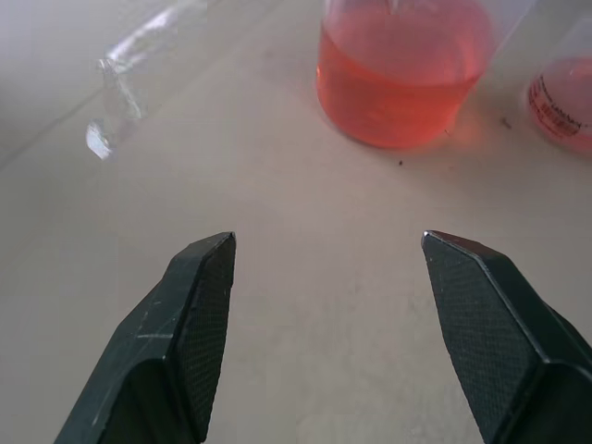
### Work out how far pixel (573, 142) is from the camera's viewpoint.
Somewhere near 199 mm.

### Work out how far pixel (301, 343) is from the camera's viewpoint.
Somewhere near 148 mm.

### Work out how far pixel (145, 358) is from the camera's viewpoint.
Somewhere near 57 mm.

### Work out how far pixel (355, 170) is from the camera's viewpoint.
Somewhere near 190 mm.

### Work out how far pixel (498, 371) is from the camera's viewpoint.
Somewhere near 65 mm.

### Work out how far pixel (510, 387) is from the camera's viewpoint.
Somewhere near 61 mm.

